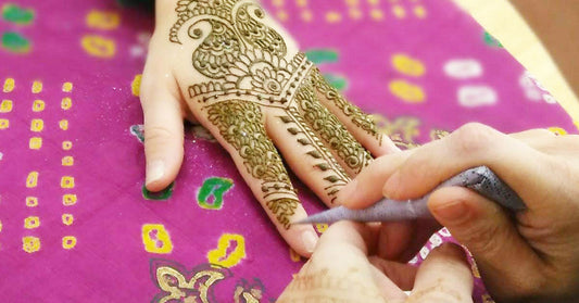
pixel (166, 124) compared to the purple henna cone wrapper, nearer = purple henna cone wrapper
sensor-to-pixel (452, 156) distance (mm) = 523
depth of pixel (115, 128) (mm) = 735
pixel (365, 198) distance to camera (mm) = 562
